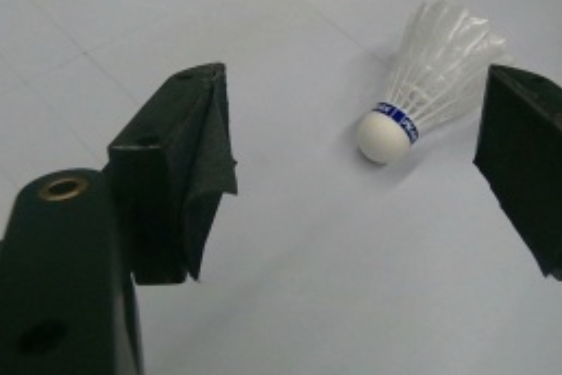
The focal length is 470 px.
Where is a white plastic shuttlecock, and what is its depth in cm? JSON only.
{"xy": [451, 46], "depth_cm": 22.4}
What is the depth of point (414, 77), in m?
0.23
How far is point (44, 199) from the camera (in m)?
0.07
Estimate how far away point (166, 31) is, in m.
0.25
